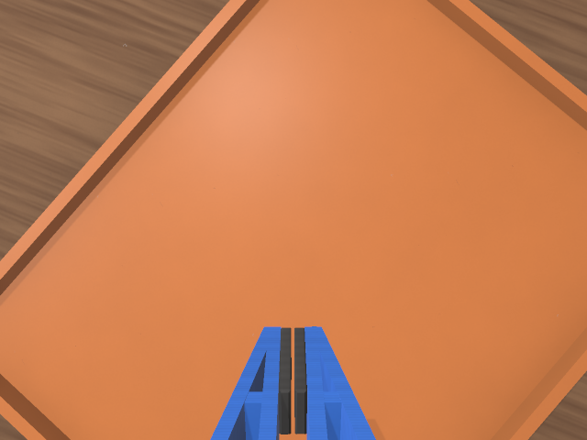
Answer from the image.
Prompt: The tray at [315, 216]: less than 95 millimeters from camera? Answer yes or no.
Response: no

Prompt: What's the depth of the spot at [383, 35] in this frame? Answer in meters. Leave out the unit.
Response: 0.230

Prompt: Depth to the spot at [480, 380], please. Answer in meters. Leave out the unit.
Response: 0.221

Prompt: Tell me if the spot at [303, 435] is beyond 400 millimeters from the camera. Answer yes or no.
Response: no

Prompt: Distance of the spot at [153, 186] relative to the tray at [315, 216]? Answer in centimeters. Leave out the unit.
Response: 7.8

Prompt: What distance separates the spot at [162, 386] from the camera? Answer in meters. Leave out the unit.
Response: 0.226

